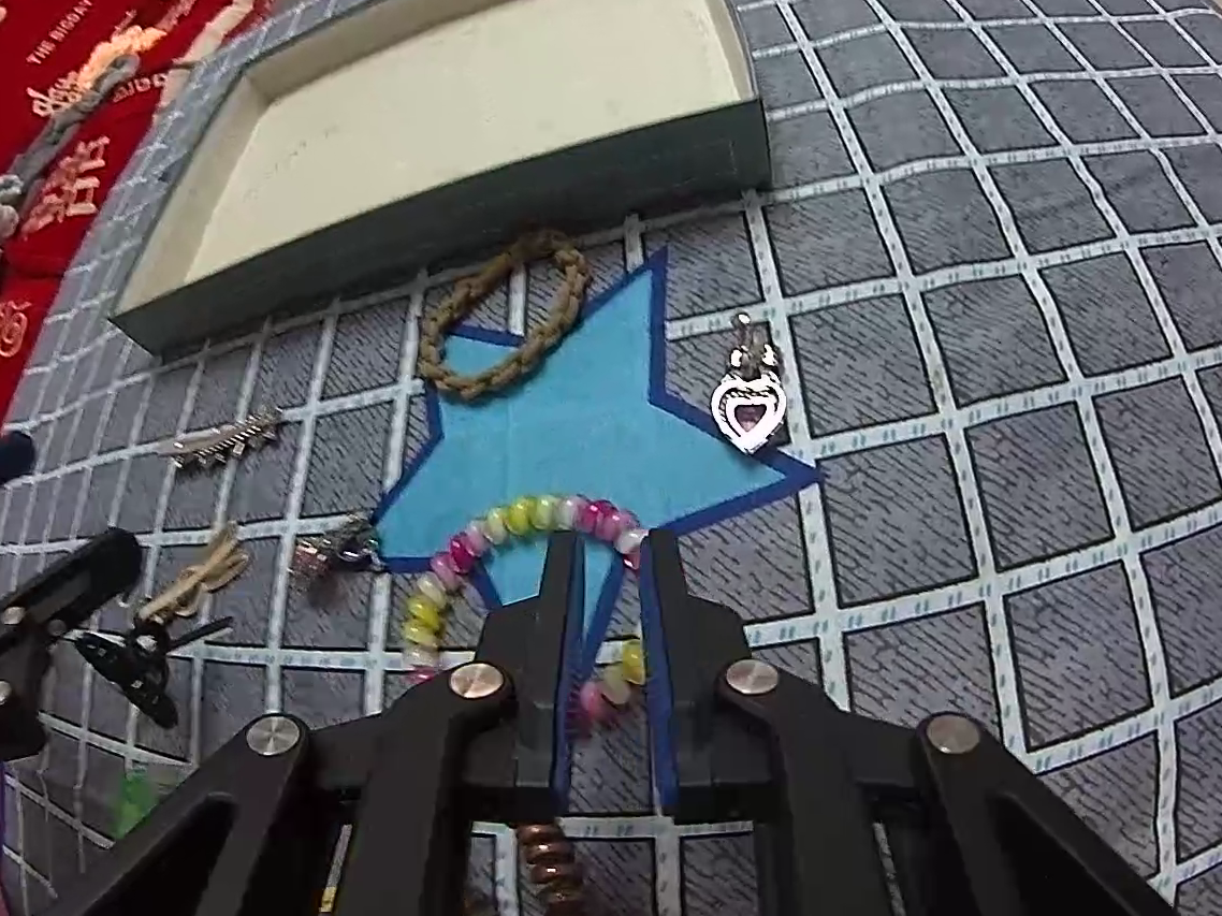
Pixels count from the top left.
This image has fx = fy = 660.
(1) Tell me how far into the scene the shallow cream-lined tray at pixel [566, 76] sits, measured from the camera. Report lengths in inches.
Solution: 10.4 inches
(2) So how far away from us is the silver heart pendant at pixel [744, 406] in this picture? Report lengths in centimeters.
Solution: 16.6 centimeters
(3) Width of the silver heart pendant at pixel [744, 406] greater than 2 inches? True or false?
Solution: False
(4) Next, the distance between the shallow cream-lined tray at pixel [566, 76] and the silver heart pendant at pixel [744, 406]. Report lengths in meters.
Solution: 0.179 meters
